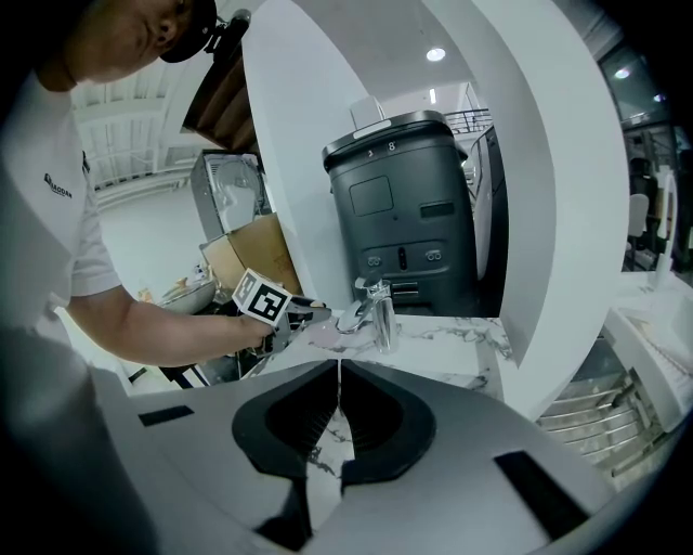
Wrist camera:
### Is the separation between the faucet @ <379, 314> and the camera under 60 centimeters? Write 1 for yes and 0 for no.
1

### Is it point <337, 128> or point <330, 334> that's closer to the camera?
Looking at point <337, 128> and point <330, 334>, what sits nearer the lens is point <330, 334>.

### closer to camera: point <284, 155> or point <455, 241>?
Looking at point <284, 155> and point <455, 241>, what sits nearer the lens is point <455, 241>.

### Camera-wise, point <327, 363> or point <312, 254>, which is closer?
In this photo, of point <327, 363> and point <312, 254>, the one closer to the camera is point <327, 363>.

### Distance of the faucet @ <379, 314> relative to point <312, 254>? Round it.
The straight-line distance between point <312, 254> and the faucet @ <379, 314> is 58 centimeters.

### Point <305, 270> is how far from the camera? Round it.
The depth at point <305, 270> is 78 centimeters.

